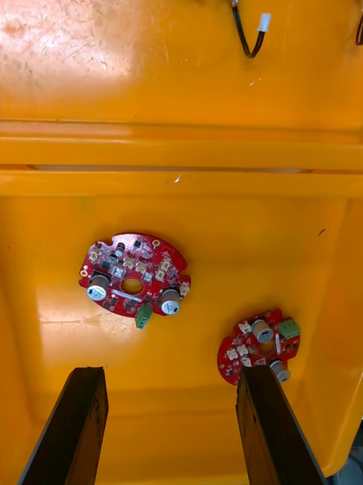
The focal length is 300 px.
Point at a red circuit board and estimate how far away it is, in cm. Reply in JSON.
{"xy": [243, 345], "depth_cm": 28.6}
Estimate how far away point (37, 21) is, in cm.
18.9
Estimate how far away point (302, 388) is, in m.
0.33
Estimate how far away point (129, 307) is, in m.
0.27
